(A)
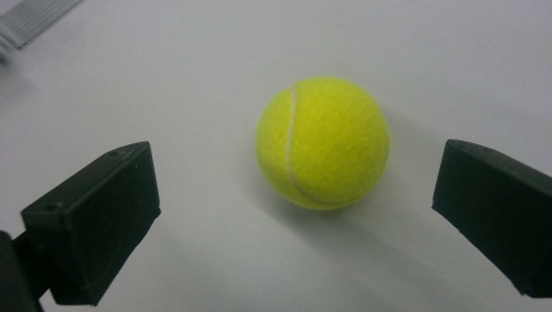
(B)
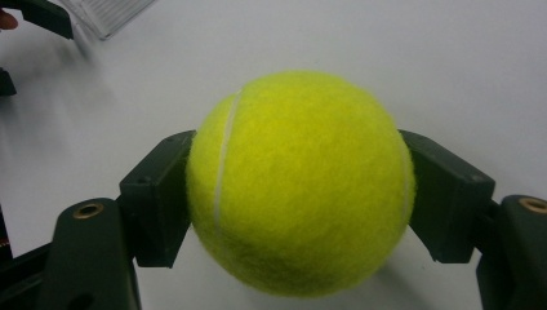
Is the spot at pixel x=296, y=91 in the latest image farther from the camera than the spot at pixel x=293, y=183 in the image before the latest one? No
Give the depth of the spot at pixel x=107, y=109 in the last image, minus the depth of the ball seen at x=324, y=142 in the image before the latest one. 0.119 m
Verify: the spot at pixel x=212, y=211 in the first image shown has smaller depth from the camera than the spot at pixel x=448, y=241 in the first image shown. No
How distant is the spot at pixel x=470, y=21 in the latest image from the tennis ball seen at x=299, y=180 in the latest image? Approx. 0.178 m
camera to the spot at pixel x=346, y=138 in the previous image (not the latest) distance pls Approx. 0.113 m
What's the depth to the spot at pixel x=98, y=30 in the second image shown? Approx. 0.279 m
